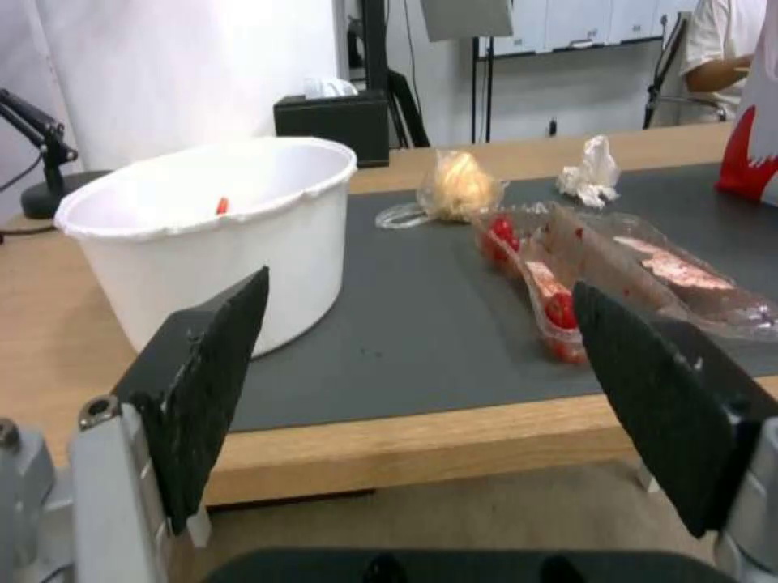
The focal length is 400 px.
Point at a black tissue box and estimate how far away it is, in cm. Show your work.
Position in the image: (355, 120)
Edge pixels: (277, 135), (388, 127)
Apparent size = sqrt((388 - 277)**2 + (135 - 127)**2) = 111 px
Physical size ~ 19.2 cm
Distance = focal length * physical size / apparent size = 400 * 19.2 / 111 = 69.2 cm
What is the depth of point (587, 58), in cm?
291.7
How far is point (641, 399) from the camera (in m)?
0.091
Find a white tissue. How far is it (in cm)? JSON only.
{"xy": [590, 183], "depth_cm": 50.6}
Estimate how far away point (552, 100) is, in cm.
300.0
